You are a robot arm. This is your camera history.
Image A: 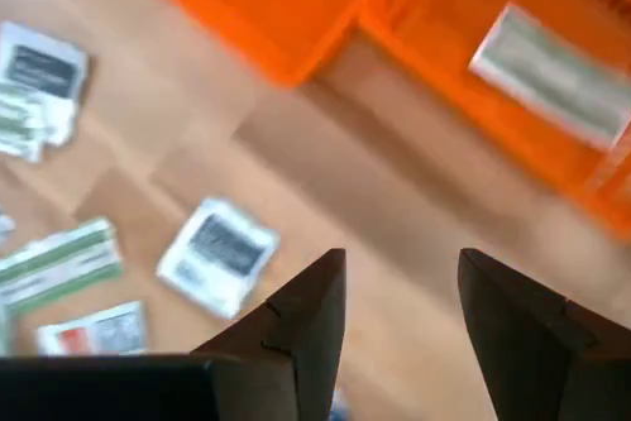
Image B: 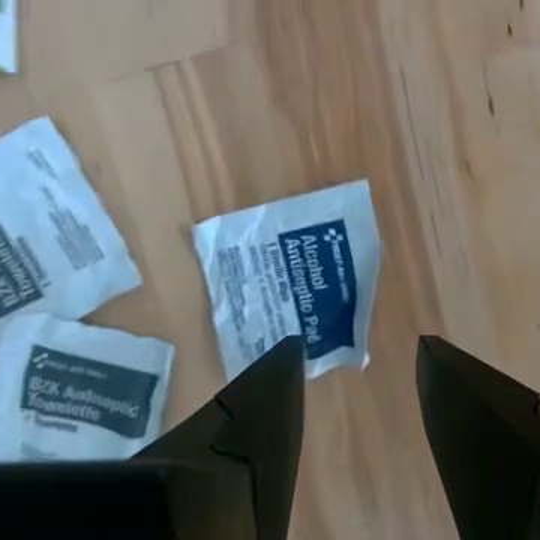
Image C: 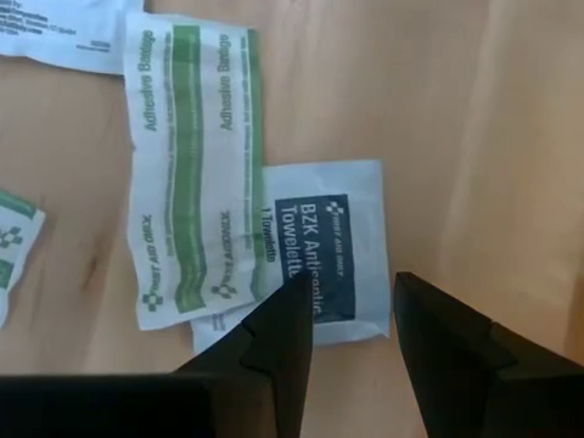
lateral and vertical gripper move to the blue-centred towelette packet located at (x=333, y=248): Left: 0.007 m, up: 0.009 m.
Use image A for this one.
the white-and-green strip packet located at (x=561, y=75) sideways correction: Right: 0.088 m.
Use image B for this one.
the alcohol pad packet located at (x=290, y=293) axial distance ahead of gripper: 0.031 m.
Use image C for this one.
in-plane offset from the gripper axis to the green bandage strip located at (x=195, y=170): Left: 0.045 m, up: 0.031 m.
